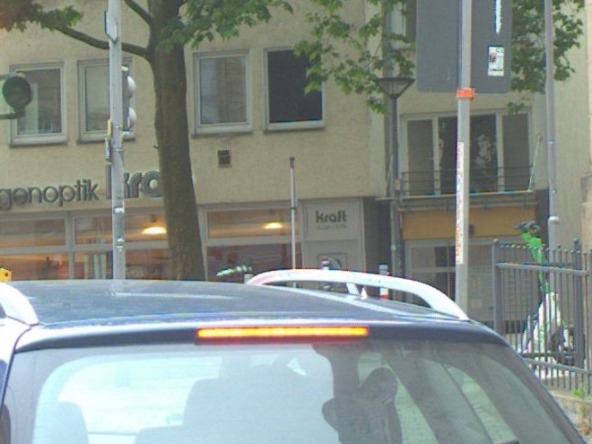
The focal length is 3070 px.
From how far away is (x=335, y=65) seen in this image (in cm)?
6300

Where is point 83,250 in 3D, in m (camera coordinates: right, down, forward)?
(-4.12, 0.56, 59.73)

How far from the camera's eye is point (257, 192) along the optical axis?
57999 millimetres

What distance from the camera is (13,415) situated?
5.65 meters

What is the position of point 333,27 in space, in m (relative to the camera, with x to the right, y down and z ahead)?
(0.70, -3.61, 57.72)

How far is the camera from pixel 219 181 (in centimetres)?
5057

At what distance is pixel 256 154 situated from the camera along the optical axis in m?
58.0

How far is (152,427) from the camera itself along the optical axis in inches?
219

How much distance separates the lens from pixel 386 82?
51.9 metres

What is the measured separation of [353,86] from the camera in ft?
188

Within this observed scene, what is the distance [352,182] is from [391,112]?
4.91 feet

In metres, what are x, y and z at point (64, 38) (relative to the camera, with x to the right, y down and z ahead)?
(-4.49, -3.54, 59.43)

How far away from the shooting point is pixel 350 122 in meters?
57.6
